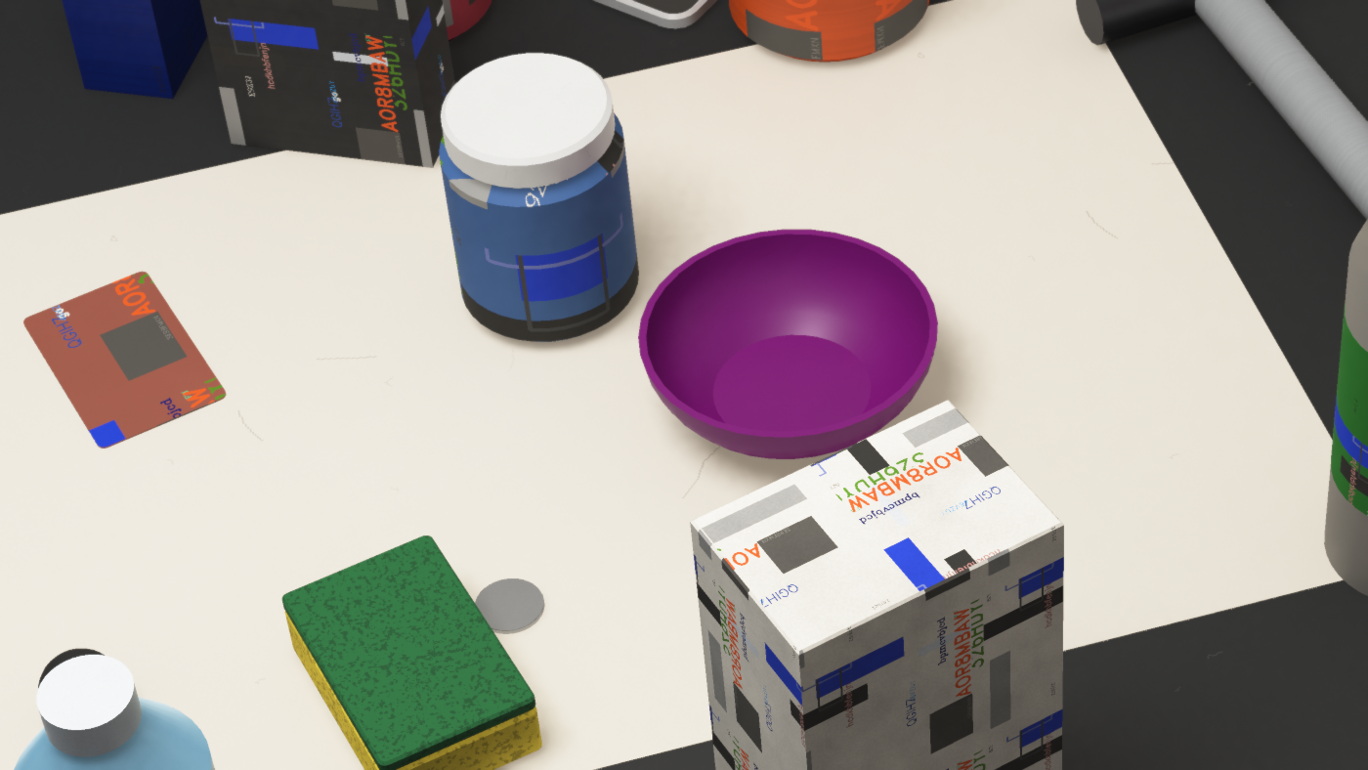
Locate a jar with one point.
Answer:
(538,197)

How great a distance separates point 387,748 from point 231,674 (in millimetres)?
93

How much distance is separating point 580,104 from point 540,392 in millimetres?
114

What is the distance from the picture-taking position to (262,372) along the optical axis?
1.33 meters

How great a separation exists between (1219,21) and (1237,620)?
315mm

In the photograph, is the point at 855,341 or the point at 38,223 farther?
the point at 38,223

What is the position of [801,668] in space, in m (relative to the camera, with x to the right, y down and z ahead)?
(0.035, 0.084, 1.002)

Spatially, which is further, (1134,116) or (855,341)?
(1134,116)

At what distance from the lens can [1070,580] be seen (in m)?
1.23

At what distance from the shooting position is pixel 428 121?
1.40 m

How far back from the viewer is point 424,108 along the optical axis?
4.562ft

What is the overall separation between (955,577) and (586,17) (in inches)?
20.73

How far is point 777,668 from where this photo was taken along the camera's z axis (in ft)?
3.35

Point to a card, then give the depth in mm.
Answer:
[123, 360], 1343 mm

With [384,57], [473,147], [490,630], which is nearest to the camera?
[490,630]

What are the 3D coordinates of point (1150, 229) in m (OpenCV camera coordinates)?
(0.186, -0.062, 1.355)

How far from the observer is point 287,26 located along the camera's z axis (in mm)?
1376

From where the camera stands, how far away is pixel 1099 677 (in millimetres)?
1194

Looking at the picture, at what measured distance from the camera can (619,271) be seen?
132.1 cm
